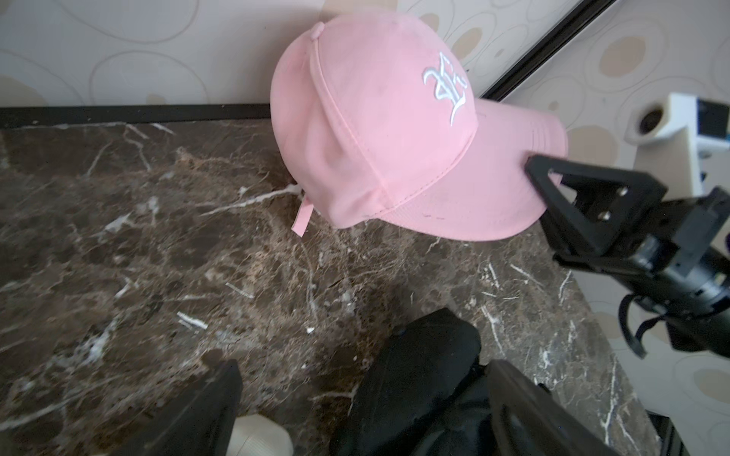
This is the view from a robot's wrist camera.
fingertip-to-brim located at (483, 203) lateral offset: 0.10 m right
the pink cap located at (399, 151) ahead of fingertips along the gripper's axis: 0.12 m
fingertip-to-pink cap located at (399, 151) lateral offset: 0.03 m right
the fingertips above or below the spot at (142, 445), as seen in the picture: above
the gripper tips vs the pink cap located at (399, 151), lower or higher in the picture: lower
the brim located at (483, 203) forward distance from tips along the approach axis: 0.13 m
